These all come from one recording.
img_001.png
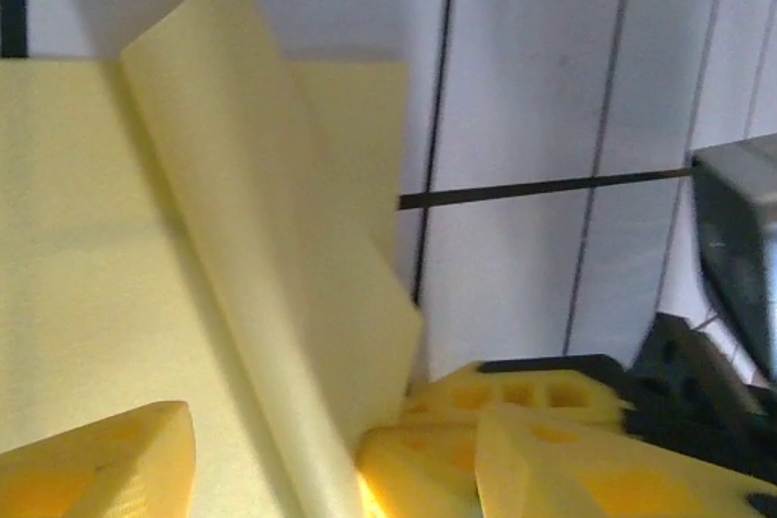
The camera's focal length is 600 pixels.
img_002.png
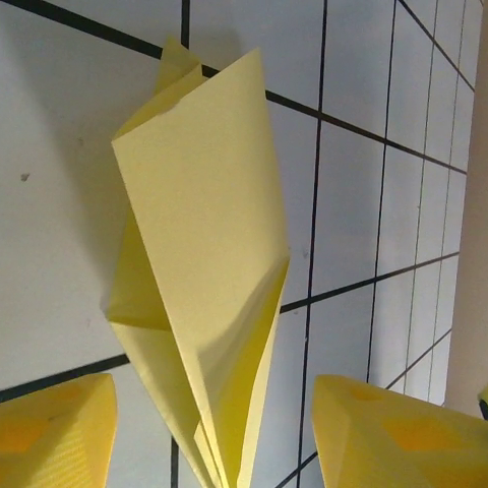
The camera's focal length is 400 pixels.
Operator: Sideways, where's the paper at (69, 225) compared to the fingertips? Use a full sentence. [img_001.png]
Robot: The arm's lateral step to align the jaws with the paper at (69, 225) is 4.2 cm left.
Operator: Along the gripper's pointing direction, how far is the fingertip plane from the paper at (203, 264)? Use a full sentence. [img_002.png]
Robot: Moving straight along its axis, the tool tip reaches the level of the paper at (203, 264) after 4.2 cm.
